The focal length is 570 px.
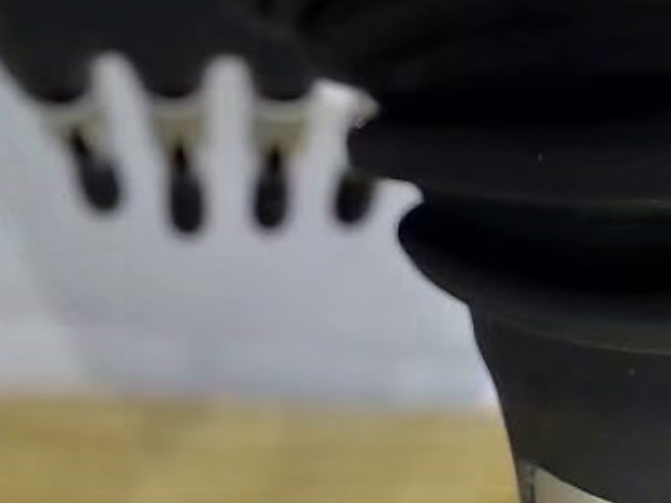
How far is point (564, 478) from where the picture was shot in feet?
0.310

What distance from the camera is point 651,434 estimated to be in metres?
0.082

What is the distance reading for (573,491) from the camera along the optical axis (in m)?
0.094

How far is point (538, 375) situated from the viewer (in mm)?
88

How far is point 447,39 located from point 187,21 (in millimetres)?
46

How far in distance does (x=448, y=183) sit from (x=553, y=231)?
0.044 feet

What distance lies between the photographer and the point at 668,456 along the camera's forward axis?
0.082 m

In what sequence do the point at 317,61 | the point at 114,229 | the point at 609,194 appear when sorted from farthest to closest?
the point at 114,229 → the point at 317,61 → the point at 609,194

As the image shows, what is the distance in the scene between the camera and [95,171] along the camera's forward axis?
5.85 inches

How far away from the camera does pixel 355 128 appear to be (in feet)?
0.288

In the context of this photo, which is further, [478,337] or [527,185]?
[478,337]

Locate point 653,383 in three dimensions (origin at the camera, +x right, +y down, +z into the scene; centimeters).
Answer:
(4.0, 1.7, 7.9)

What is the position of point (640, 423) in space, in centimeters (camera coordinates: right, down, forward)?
(4.1, 2.4, 8.2)

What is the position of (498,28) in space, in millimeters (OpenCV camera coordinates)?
(16, -22, 64)

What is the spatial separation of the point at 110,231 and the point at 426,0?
24.9 centimetres

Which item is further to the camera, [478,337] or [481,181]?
[478,337]

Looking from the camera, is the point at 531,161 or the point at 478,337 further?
the point at 478,337

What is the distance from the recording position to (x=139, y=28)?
94mm

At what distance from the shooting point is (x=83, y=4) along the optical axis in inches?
3.47

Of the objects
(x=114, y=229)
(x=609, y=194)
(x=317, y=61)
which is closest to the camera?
(x=609, y=194)

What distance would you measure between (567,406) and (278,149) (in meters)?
0.135
